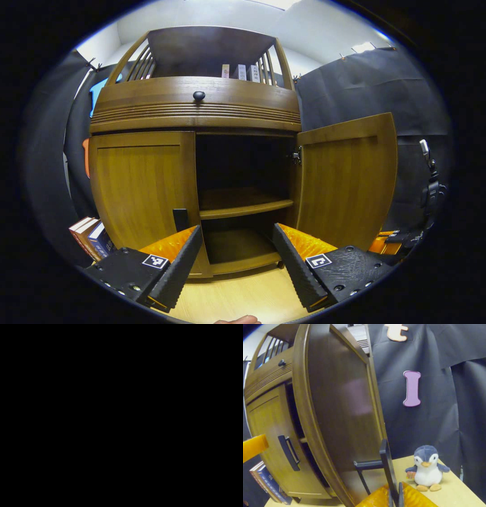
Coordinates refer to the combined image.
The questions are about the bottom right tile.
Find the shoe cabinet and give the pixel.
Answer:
(266, 399)

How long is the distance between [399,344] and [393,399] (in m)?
0.11

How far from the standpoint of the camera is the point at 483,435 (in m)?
0.09

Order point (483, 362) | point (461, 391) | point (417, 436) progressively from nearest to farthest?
point (483, 362), point (461, 391), point (417, 436)

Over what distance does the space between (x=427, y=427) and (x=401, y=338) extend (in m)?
0.18

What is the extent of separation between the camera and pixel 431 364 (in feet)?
0.52

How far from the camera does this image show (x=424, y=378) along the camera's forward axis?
16.2 cm

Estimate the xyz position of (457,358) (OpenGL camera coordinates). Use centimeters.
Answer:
(10.3, 8.5, -10.8)

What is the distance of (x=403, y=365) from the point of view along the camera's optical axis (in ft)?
0.56

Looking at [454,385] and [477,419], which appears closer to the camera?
[477,419]

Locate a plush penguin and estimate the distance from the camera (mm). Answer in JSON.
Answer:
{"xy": [425, 468], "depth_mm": 68}

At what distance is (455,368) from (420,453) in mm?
135

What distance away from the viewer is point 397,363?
0.563 ft

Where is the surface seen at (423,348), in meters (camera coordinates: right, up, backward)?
(0.086, 0.130, -0.165)

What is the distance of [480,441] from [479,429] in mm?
15

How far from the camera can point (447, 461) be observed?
141 mm

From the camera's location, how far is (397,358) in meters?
0.17

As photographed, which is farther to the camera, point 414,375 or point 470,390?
point 414,375

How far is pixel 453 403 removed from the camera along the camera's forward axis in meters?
0.14
